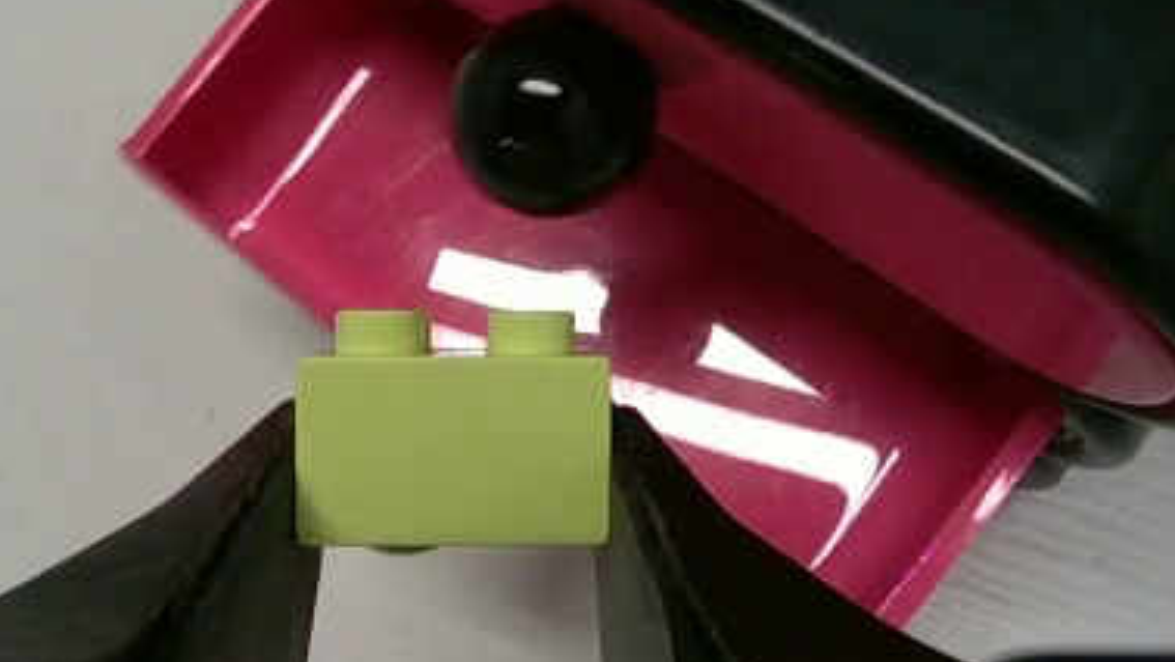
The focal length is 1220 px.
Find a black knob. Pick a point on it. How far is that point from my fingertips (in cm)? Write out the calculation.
Where the fingertips would meet: pixel (462, 437), depth ≈ 14.9 cm
Black knob: pixel (545, 113), depth ≈ 17.0 cm
Forward = object depth - fingertip depth = 17.0 - 14.9 = 2.1 cm
Right of the fingertips ≈ 1.1 cm
Down from the fingertips ≈ -4.3 cm
Straight-line distance = √(forward² + right² + down²) = √(2.1² + 1.1² + (-4.3)²) = 4.9 cm
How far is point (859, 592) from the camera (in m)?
0.218
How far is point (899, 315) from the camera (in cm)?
23.2
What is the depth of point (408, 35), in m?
0.268
